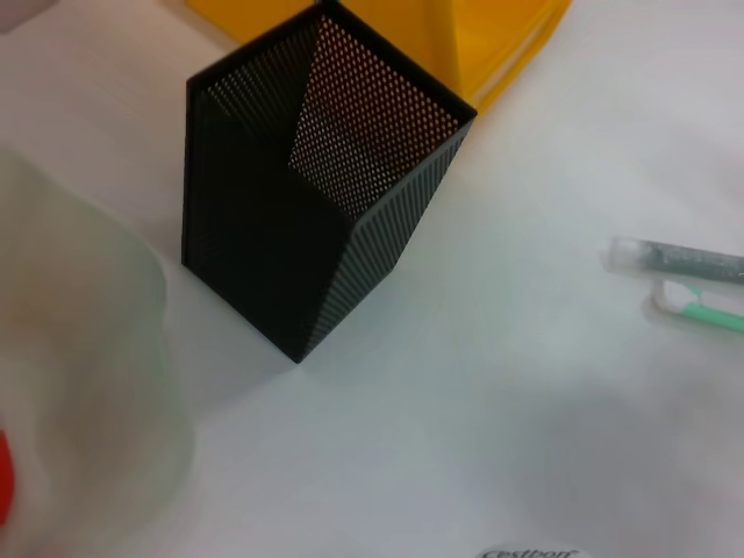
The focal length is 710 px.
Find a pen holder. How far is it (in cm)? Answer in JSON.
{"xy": [315, 222], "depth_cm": 22.6}
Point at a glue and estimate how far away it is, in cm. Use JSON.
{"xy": [686, 262], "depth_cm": 37.8}
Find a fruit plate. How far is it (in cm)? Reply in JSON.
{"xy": [81, 350], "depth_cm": 26.2}
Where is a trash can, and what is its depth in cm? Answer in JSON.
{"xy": [465, 35], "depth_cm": 42.6}
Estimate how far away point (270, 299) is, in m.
0.281
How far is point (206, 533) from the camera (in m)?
0.263
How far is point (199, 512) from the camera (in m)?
0.266
